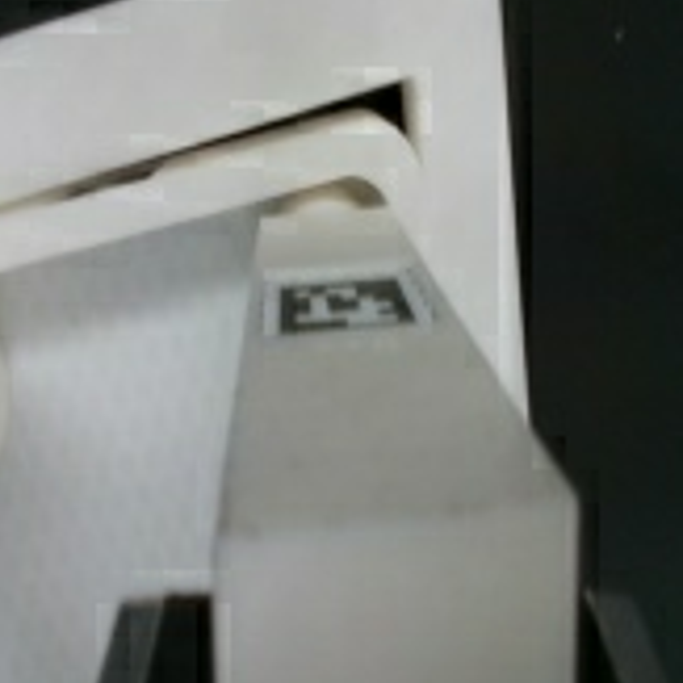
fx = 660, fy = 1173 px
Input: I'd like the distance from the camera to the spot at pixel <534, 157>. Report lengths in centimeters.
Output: Around 18.0 cm
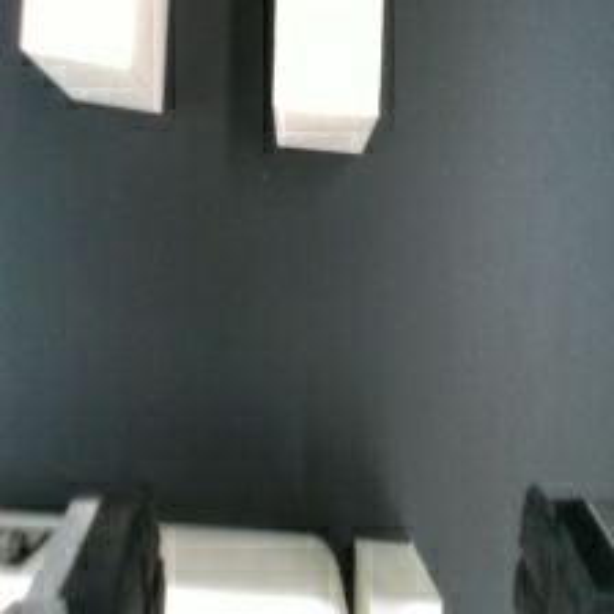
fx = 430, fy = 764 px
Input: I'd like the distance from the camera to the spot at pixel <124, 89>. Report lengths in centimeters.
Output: Around 13.5 cm
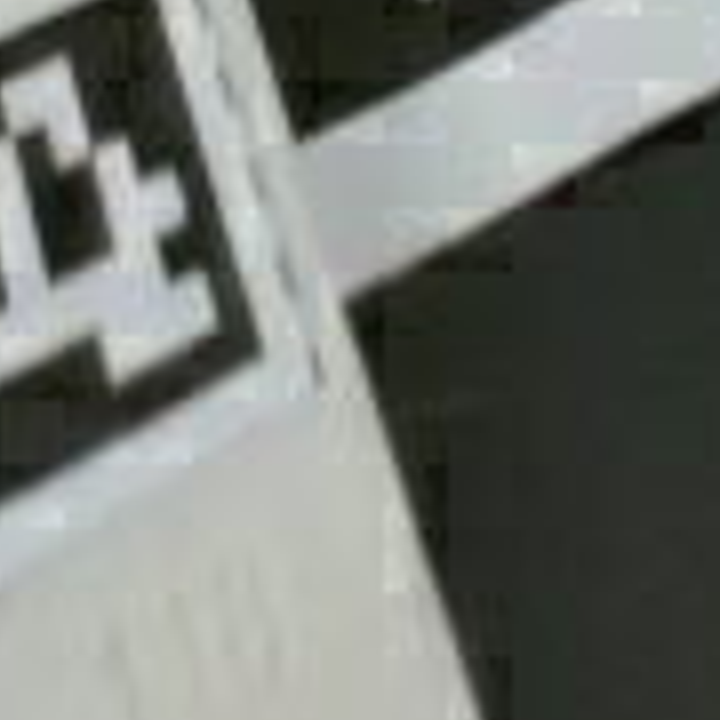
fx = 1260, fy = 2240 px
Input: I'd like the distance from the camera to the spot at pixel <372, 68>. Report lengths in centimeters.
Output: Around 13.0 cm
